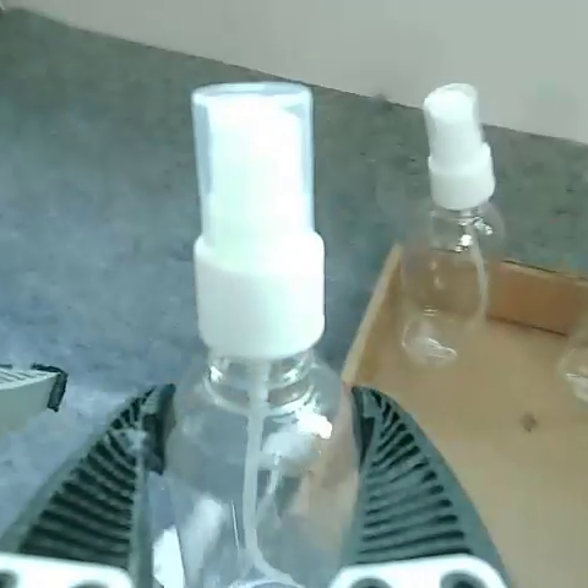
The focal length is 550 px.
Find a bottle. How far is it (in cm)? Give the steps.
Pixel: (453, 245)
Edges: (413, 220), (504, 233)
Apparent span = sqrt((504 - 413)^2 + (233 - 220)^2) = 92 px
Actual span: about 3.7 cm
Distance from the camera = focal length * actual span / apparent span = 550 * 3.7 / 92 = 22.1 cm
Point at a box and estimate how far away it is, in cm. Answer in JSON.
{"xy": [554, 472], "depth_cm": 24.7}
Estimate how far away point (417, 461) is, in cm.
9.7
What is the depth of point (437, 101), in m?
0.189
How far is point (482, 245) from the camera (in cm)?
22.5
